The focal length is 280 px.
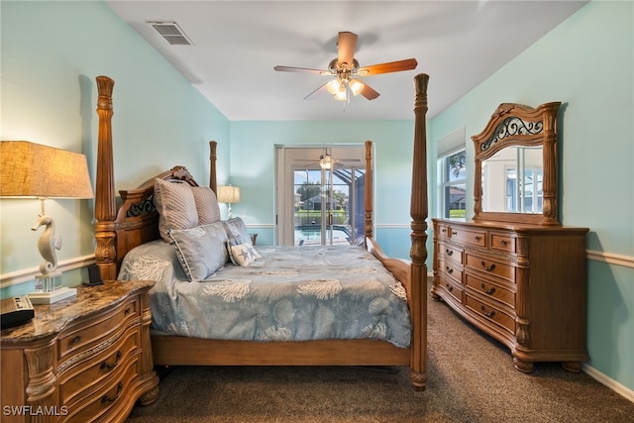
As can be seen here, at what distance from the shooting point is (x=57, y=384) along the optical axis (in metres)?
1.10

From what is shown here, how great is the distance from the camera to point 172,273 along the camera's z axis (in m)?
1.86

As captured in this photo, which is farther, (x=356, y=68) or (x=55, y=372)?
(x=356, y=68)

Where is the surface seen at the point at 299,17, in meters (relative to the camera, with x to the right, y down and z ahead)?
(-0.13, -1.46, 2.07)

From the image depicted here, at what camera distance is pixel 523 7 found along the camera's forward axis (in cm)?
200

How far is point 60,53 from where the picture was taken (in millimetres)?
1599

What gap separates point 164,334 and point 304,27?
8.13 ft

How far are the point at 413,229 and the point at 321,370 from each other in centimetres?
124

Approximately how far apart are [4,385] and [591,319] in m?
3.26

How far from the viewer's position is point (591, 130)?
1.98m

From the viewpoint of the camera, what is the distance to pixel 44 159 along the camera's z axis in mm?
1192

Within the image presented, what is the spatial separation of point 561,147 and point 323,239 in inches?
138

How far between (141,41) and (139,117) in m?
0.66

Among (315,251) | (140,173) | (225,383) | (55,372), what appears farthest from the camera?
(315,251)

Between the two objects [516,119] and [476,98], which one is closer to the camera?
[516,119]

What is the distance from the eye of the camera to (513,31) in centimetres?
228

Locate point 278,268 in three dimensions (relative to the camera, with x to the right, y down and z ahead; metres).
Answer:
(-0.32, 0.49, 2.34)

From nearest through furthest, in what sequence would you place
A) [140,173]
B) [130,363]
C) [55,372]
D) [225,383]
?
[55,372], [130,363], [225,383], [140,173]

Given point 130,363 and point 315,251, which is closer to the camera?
point 130,363

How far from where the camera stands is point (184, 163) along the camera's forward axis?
3084 mm

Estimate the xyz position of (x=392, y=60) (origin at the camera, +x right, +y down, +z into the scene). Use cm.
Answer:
(75, -149, 271)

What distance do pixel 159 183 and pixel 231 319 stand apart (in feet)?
3.79

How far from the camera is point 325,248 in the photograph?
130 inches
